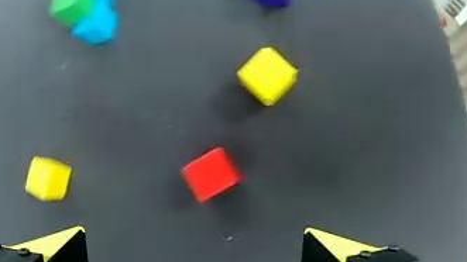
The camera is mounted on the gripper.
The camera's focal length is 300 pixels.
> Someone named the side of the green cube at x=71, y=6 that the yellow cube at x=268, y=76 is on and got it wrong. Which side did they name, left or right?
left
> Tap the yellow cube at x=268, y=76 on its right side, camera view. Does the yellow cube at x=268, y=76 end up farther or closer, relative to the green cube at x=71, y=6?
closer
